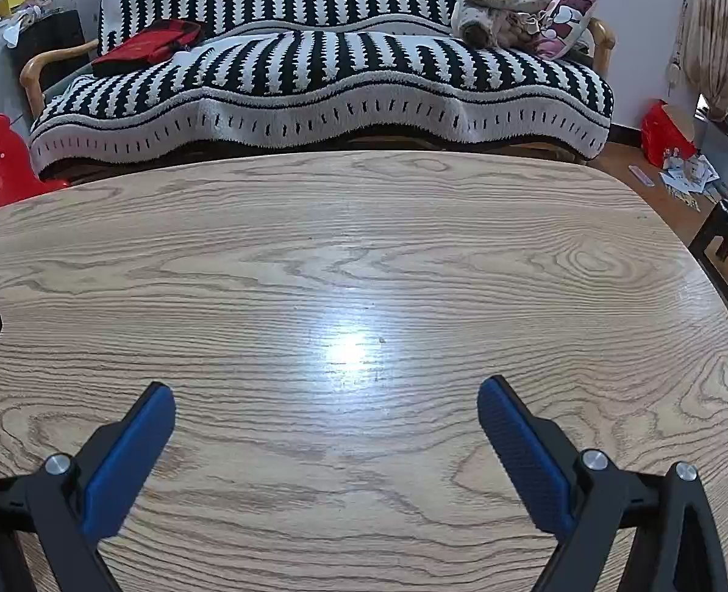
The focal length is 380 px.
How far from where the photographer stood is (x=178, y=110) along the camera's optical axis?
0.70 m

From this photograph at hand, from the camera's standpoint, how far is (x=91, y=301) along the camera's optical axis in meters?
0.28

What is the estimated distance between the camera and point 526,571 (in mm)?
161

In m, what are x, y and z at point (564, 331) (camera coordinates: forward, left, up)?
(0.276, -0.166, -0.030)

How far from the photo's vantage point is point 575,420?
0.741 feet

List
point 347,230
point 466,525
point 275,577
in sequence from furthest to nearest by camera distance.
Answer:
1. point 347,230
2. point 466,525
3. point 275,577

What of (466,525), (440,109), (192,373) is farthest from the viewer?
(440,109)

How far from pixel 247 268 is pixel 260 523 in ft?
0.69

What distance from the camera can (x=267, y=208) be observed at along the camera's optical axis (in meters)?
0.37

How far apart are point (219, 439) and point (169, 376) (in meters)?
0.07

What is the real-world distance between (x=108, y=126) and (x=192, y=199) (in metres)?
0.61

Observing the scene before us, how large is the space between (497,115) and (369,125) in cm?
30.7

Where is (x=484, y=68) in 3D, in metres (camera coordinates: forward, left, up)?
(0.715, -0.291, 0.514)

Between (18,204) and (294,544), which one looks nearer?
(294,544)

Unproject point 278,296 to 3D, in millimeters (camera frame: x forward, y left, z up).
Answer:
(296, 68, -1)

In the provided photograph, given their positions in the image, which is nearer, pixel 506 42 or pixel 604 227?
pixel 604 227

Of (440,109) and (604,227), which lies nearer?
(604,227)

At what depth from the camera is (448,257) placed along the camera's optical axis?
32.9cm

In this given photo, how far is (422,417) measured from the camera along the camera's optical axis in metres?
0.23

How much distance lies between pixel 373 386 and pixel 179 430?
5.31 inches

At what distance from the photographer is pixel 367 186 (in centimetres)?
40.0

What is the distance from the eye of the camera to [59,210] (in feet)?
1.27

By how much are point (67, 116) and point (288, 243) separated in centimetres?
87.9
